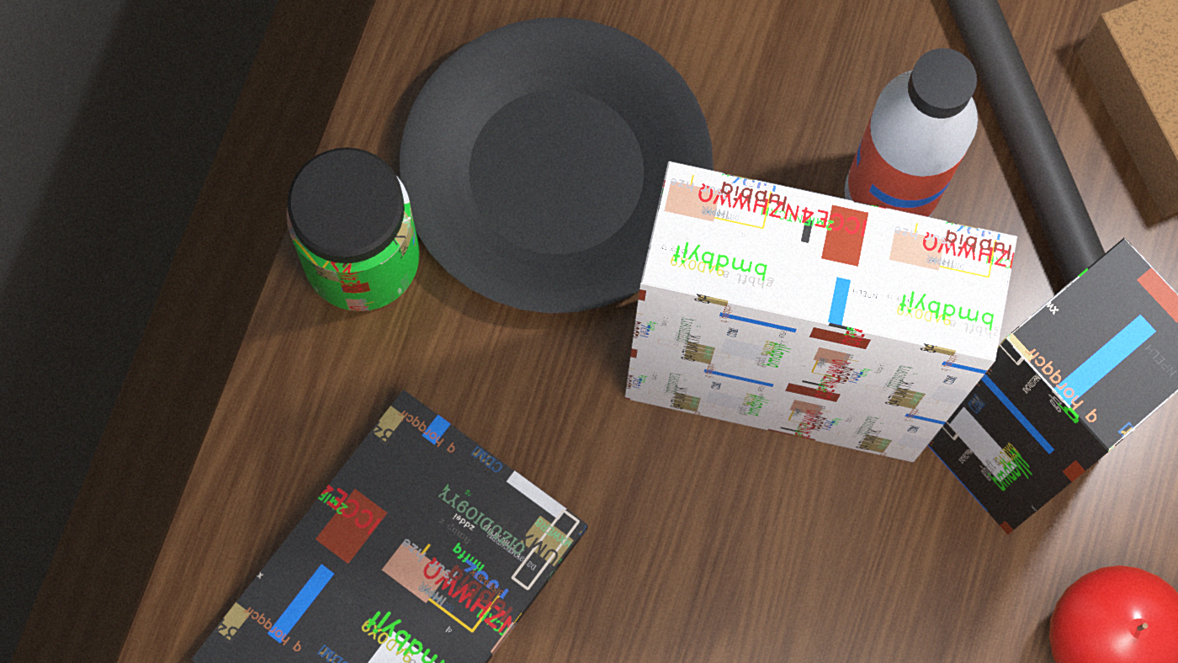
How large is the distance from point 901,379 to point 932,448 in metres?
0.15

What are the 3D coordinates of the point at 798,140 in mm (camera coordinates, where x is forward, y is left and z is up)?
(1126, -113, 103)

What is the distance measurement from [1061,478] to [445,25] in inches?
16.65

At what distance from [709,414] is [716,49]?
0.679ft

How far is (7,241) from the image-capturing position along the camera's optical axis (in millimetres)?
1357

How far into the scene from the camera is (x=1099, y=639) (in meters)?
1.00

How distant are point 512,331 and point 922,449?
222mm

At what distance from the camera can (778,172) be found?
1.12 meters

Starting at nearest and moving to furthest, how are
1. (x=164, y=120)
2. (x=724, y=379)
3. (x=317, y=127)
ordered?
(x=724, y=379) → (x=164, y=120) → (x=317, y=127)

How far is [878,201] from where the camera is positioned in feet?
3.51

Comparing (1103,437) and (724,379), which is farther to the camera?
(724,379)

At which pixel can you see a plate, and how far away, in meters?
(548,161), 1.117 meters

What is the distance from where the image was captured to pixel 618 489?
3.523 feet

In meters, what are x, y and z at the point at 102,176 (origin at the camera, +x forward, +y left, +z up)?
(1.502, 0.351, 0.112)

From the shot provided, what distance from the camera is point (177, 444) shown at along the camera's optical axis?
170.9 cm

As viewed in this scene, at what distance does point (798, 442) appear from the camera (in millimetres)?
1082

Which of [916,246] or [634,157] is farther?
[634,157]

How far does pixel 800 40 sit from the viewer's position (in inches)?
44.95
